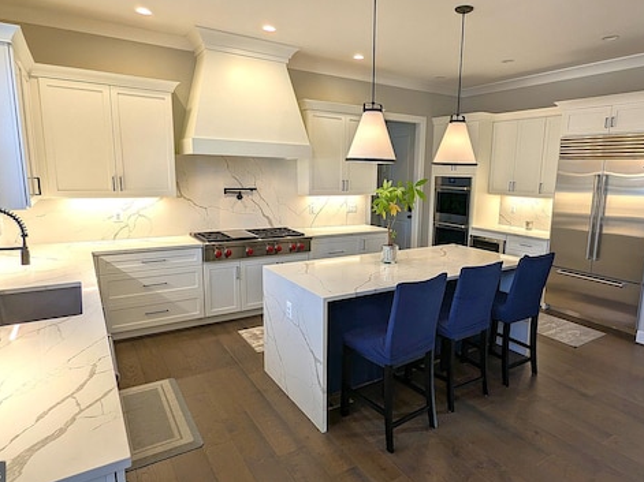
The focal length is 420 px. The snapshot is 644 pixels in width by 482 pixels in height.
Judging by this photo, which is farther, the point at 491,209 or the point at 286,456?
the point at 491,209

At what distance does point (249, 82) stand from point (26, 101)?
1897 mm

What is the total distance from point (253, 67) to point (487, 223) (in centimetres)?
366

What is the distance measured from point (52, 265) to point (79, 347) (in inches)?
70.2

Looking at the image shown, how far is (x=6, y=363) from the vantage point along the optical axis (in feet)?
5.46

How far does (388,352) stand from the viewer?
240 cm

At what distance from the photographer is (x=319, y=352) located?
8.52 feet

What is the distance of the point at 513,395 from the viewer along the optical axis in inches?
118

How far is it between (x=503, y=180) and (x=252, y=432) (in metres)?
4.38

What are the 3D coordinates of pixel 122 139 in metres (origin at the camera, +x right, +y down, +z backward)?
(-1.80, -0.92, -4.02)

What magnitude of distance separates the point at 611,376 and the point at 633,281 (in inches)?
46.9

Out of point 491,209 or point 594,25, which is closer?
point 594,25

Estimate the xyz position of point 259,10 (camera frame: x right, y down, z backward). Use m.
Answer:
(-0.50, -1.89, -3.51)

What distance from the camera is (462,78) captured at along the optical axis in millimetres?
5566

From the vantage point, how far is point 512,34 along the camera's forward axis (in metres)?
3.72

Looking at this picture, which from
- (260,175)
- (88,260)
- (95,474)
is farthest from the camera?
(260,175)

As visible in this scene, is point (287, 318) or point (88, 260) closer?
point (287, 318)

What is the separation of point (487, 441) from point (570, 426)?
62 centimetres

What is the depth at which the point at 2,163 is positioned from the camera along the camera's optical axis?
258cm

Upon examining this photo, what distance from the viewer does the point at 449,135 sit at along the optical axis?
315cm

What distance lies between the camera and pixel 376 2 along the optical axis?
318cm

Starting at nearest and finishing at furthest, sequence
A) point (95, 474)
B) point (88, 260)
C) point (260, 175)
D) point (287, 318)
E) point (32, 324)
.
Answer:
point (95, 474), point (32, 324), point (287, 318), point (88, 260), point (260, 175)

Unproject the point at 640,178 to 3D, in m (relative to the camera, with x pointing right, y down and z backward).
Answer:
(3.05, -0.60, -3.72)
